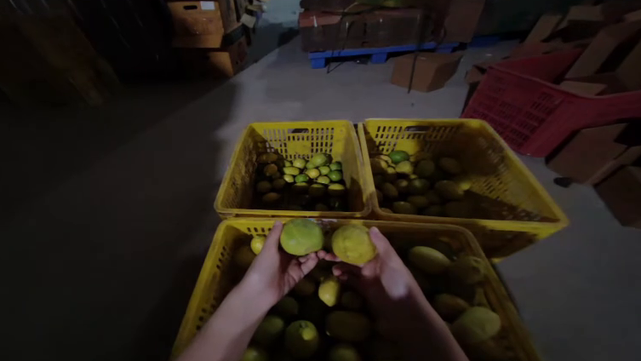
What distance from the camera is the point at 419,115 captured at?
1456 mm

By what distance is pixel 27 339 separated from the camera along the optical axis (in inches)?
23.96

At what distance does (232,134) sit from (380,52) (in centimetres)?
131.4

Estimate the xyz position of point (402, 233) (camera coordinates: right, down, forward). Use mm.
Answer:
(157, 144, 596)

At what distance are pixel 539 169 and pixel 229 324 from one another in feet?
4.241

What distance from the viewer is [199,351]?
24.2cm

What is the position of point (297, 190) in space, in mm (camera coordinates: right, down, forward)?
(-86, 47, 924)

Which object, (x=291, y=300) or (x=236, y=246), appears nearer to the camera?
(x=291, y=300)

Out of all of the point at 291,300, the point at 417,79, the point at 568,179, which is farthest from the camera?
the point at 417,79

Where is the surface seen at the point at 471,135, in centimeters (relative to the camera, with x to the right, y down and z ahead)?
(44.4, -18.2, 93.0)

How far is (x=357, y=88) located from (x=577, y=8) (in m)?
1.465

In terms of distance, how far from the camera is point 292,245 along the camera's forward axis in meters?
0.336

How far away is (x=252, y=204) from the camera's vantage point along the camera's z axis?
2.862 ft

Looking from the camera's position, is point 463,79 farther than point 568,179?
Yes

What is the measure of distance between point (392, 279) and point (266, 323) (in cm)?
31.8

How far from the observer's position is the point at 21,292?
62.5 cm

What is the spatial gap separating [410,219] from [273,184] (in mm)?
494

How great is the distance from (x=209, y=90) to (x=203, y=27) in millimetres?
466

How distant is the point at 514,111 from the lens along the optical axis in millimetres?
1208

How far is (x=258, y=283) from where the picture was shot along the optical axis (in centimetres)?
30.0

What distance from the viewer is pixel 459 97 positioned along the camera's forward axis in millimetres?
1658

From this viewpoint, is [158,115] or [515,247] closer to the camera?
[515,247]

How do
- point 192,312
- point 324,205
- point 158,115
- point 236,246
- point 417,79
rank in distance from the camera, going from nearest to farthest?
point 192,312
point 236,246
point 324,205
point 158,115
point 417,79
